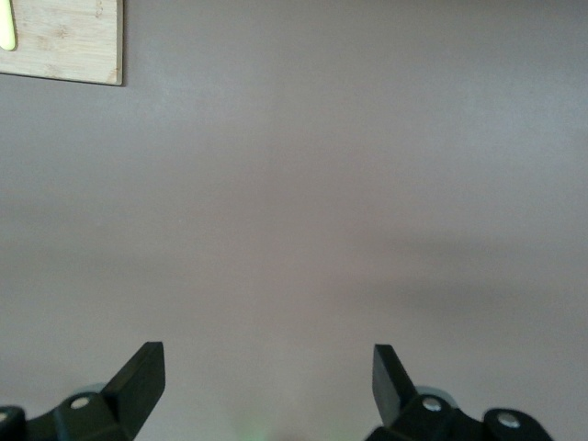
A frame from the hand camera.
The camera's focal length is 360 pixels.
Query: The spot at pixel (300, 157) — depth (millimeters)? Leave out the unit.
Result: 560
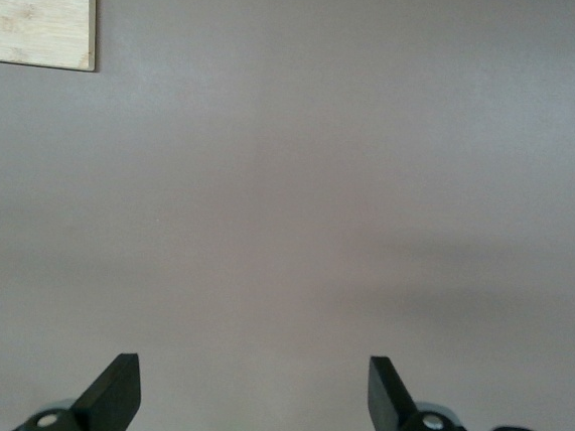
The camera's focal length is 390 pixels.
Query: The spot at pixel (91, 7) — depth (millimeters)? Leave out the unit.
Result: 521
